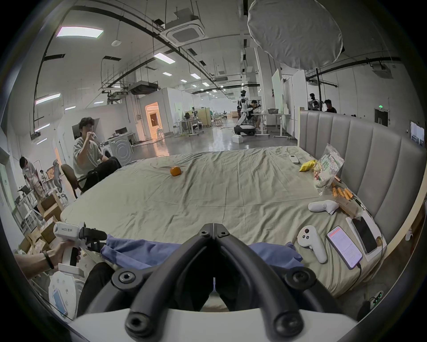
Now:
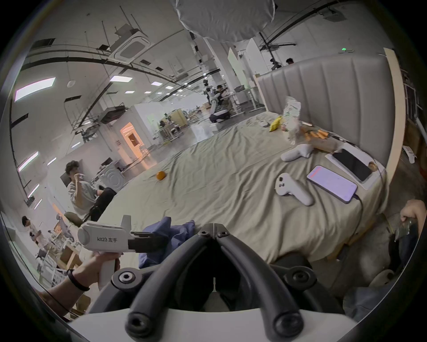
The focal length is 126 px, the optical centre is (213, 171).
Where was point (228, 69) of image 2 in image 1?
[267, 88]
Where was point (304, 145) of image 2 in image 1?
[332, 202]
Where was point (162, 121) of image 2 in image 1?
[187, 113]
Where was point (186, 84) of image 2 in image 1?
[222, 87]
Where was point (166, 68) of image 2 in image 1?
[209, 65]
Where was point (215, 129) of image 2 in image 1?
[236, 142]
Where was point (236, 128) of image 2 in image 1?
[265, 152]
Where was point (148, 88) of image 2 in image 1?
[186, 77]
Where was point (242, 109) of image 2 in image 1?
[267, 131]
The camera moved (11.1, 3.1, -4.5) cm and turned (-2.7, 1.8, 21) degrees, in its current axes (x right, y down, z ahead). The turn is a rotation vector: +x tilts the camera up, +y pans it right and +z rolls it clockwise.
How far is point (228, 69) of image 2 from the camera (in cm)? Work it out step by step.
In image 1: (267, 88)
Lens distortion: too large to triangulate
Depth ≈ 432.4 cm
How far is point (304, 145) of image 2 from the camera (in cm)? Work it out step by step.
In image 1: (332, 202)
Lens distortion: too large to triangulate
Depth ≈ 38.0 cm
